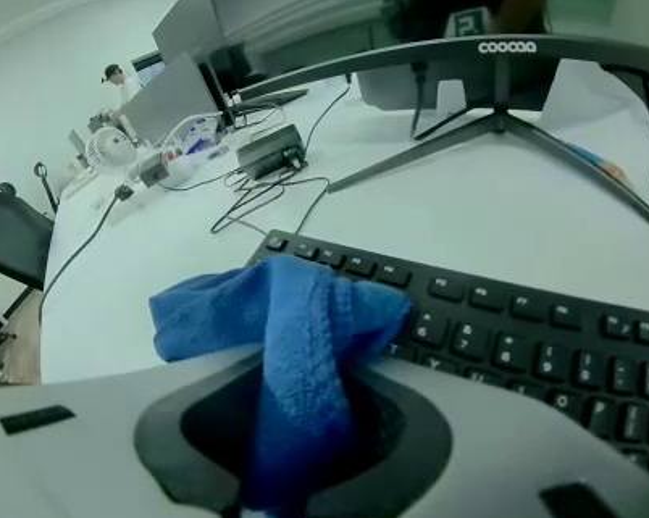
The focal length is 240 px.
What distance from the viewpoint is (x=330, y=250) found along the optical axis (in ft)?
0.517

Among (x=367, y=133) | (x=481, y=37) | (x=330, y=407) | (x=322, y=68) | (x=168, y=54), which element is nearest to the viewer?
(x=330, y=407)

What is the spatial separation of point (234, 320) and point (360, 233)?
0.427ft

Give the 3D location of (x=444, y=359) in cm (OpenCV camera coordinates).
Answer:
(5.3, 4.5, 10.2)

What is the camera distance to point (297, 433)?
79mm

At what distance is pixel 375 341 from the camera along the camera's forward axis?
0.108 meters

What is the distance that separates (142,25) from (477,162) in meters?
4.773

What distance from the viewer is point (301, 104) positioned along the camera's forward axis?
0.599 m

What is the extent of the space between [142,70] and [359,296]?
4.662m

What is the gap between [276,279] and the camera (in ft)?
0.355

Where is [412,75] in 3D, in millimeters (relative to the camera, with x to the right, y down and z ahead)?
(132, -257, 281)

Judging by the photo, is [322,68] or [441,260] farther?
[322,68]

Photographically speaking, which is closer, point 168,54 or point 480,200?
point 480,200

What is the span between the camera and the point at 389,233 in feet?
0.639

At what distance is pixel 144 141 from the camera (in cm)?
93.1

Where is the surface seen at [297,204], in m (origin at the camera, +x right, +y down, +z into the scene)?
(-0.029, -0.060, 0.259)

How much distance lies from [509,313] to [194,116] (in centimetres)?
65.7

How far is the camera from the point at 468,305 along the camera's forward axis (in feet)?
0.363

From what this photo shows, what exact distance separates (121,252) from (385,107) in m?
0.485

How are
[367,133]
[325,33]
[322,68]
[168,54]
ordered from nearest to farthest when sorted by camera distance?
[325,33]
[322,68]
[367,133]
[168,54]

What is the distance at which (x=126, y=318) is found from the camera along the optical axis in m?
0.212

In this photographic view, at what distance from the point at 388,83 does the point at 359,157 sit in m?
0.146

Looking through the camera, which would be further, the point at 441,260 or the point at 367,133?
the point at 367,133
